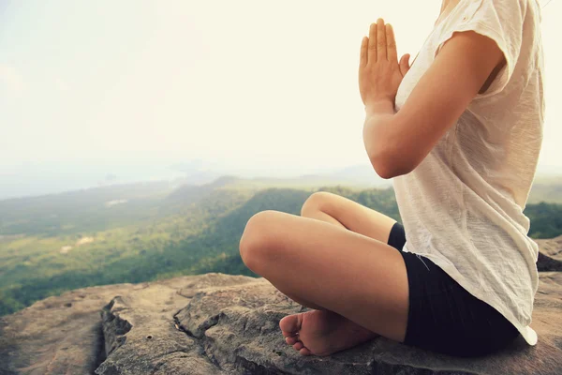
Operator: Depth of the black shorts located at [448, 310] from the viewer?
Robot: It's 79.4 centimeters away.
